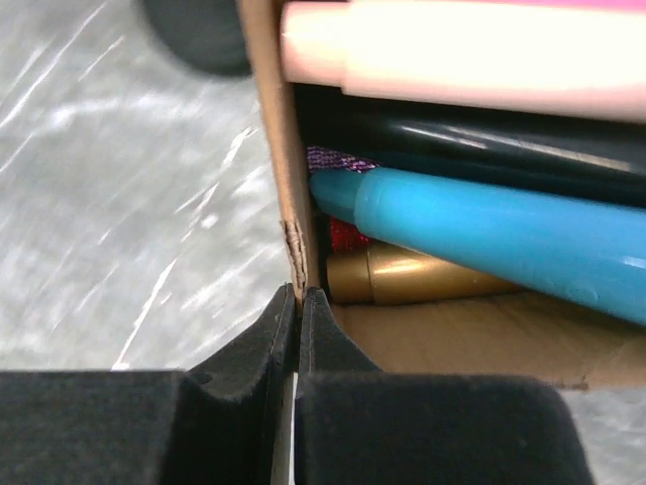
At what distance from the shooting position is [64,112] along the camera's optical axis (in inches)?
11.22

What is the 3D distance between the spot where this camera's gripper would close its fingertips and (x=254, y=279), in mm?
139

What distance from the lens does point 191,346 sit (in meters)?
0.293

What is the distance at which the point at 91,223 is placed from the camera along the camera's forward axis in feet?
0.955

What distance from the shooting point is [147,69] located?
27.6 centimetres

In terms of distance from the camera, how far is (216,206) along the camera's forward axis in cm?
28.1

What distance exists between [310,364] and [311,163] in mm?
102

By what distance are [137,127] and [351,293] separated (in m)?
0.192

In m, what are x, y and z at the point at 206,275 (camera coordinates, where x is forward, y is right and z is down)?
(0.287, -0.077, 0.021)

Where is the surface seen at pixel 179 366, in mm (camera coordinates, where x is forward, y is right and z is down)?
(295, -98, 84)

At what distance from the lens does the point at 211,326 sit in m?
0.290

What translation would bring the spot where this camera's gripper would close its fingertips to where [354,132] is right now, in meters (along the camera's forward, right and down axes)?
(0.004, 0.019, -0.056)

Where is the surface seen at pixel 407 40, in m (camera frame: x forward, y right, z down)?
(0.122, 0.024, -0.056)

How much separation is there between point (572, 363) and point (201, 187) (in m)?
0.224

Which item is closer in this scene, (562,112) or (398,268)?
(562,112)

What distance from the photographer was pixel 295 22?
0.423 feet

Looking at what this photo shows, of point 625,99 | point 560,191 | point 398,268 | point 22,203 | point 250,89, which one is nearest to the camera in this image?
point 625,99

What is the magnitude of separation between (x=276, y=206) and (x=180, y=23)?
0.400ft

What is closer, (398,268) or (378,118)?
(378,118)

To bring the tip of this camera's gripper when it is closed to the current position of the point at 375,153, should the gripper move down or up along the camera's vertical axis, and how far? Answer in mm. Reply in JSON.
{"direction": "up", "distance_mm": 50}

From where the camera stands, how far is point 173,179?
0.926 ft

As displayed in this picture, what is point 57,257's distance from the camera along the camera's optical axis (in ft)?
0.972

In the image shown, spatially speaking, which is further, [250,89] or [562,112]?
[250,89]

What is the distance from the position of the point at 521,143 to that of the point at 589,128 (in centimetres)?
2.0

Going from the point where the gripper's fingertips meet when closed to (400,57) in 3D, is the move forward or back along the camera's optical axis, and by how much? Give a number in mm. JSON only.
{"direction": "back", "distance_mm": 25}

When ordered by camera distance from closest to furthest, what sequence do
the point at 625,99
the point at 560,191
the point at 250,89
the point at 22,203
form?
the point at 625,99 < the point at 560,191 < the point at 250,89 < the point at 22,203

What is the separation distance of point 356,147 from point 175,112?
16.9 cm
